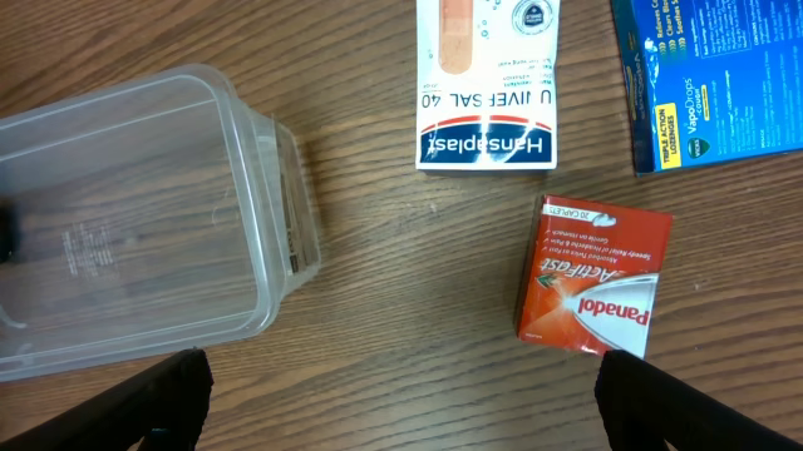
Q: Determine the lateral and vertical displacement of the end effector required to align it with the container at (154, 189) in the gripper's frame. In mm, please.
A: 187 to the left, 34 down
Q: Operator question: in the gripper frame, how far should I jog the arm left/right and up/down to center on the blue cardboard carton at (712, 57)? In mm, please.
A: 165 to the right, 63 up
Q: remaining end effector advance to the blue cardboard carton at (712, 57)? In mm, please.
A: 160
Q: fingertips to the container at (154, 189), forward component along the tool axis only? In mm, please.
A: 219
